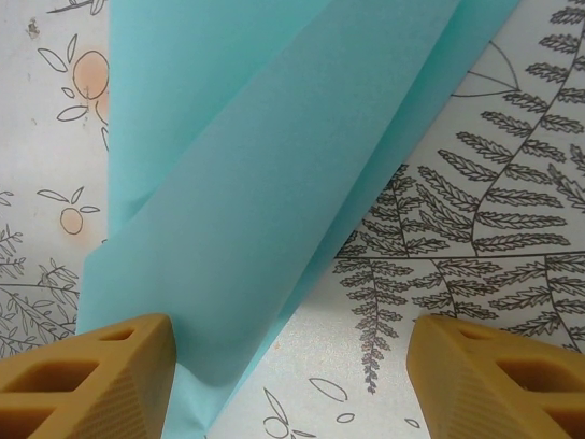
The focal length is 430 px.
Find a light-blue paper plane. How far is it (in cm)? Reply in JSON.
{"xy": [275, 88], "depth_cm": 8.3}
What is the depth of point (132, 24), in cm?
9.8
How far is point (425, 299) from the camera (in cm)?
9.0
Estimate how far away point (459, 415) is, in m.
0.074
